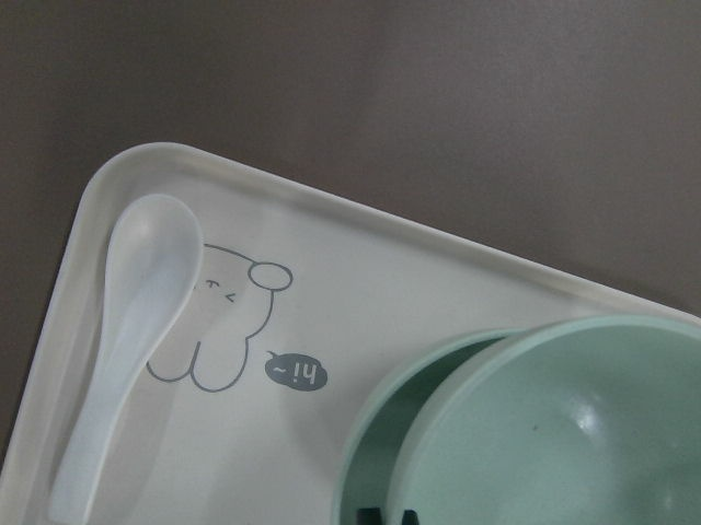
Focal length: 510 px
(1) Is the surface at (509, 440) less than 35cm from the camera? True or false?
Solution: true
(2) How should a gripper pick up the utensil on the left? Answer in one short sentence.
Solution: Close the gripper across the narrow handle and lift it gently straight up.
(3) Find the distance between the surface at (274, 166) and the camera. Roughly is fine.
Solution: approx. 22cm
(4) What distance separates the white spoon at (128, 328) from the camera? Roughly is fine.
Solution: approx. 21cm
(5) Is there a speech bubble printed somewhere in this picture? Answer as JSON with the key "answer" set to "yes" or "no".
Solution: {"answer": "yes"}
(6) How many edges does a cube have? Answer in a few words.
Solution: Twelve edges
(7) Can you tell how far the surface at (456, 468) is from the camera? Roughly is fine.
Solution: approx. 19cm
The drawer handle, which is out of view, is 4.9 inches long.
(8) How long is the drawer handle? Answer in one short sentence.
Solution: The drawer handle is 4.9 inches long.
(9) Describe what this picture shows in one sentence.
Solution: A white tray with a cartoon animal printed on it sits on a dark surface, holding a white spoon and two pale green bowls, one resting partly over the other.
